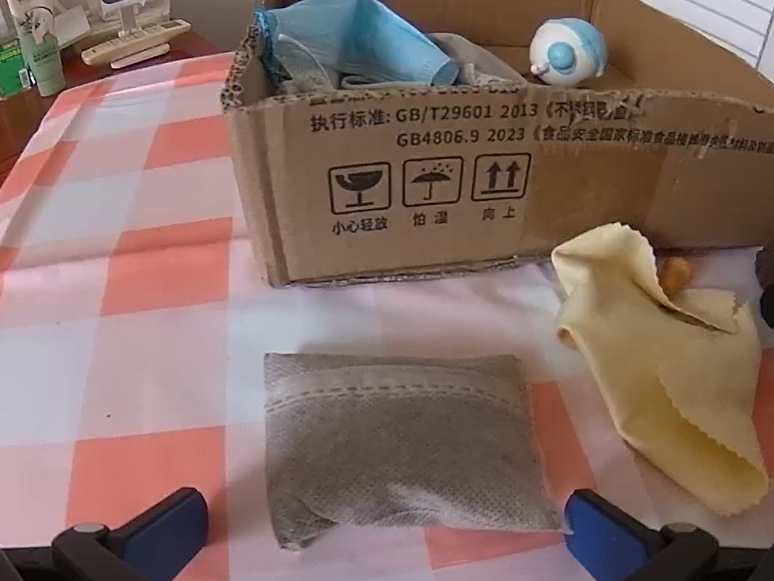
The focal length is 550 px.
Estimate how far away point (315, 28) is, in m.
0.236
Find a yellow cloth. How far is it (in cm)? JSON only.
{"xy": [676, 370], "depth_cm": 16.4}
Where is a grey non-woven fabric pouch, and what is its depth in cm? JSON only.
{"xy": [378, 442], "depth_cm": 14.5}
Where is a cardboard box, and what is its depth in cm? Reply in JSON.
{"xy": [679, 144], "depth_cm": 17.4}
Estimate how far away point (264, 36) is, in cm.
21.5
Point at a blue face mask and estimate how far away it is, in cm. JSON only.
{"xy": [333, 35], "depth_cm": 25.5}
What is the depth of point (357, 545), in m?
0.148
